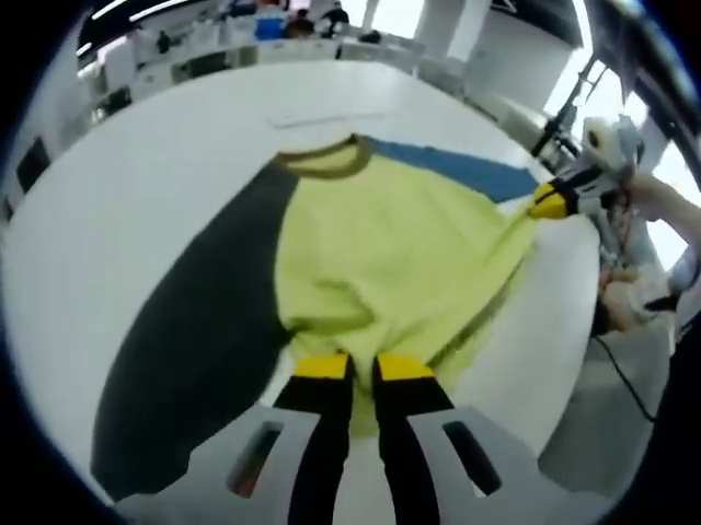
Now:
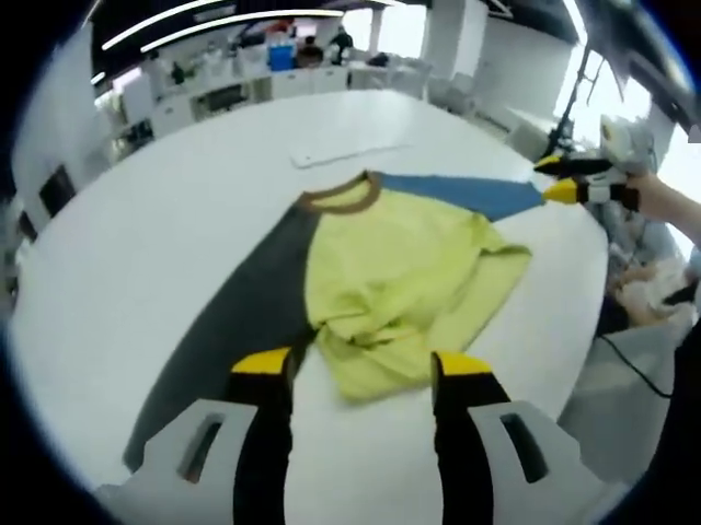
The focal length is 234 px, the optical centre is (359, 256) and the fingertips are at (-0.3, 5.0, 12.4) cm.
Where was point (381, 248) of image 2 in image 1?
[370, 223]
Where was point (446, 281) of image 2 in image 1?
[441, 268]
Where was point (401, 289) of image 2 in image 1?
[389, 275]
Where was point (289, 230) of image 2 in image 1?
[260, 194]
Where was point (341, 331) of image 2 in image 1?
[315, 323]
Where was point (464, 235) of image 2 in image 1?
[463, 215]
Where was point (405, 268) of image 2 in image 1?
[396, 249]
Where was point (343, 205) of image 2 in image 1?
[325, 169]
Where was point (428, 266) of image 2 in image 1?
[424, 248]
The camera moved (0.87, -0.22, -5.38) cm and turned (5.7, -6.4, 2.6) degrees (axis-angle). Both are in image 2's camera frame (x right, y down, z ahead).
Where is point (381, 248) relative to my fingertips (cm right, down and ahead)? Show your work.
Match in image 1: (370, 223)
Lens distortion: small
Corrected for the turn = (370, 223) rotated by (-5.7, 6.4, -2.6) degrees = (395, 245)
Disparity in x = 395 - 381 = 14 px
Pixels from centre = 395 - 359 = 36 px
Depth = (focal length * move right - pixels from centre * move ahead) / disparity = (234 * 0.87 - 36 * (-5.38)) / 14 = (203.58 - (-193.68)) / 14 = 397.26 / 14 = 28.4 cm
Right of the camera = (x - centre x) * depth / focal length = (381 - 359) * 28.4 / 234 = 2.7 cm
Down from the camera = (y - centre y) * depth / focal length = (248 - 256) * 28.4 / 234 = -1.0 cm
From the fingertips = (right, down, depth) - fingertips = (2.7, -1.0, 28.4) - (-0.3, 5.0, 12.4) = (3.0, -6.0, 16.0) cm
Would the fingertips close on that exact spot? no
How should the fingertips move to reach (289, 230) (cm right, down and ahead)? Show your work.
Match in image 1: (260, 194)
Lens distortion: small
Corrected for the turn = (260, 194) rotated by (-5.7, 6.4, -2.6) degrees = (289, 224)
Disparity in y = 224 - 230 = -6 px, too small to triangulate
Depth by eye: about 29.7 cm
Right of the camera: about -9.3 cm
Down from the camera: about -3.4 cm
From the fingertips = (right, down, depth) - fingertips = (-9.3, -3.4, 29.7) - (-0.3, 5.0, 12.4) = (-9.0, -8.4, 17.3) cm
Would the fingertips close on that exact spot? no
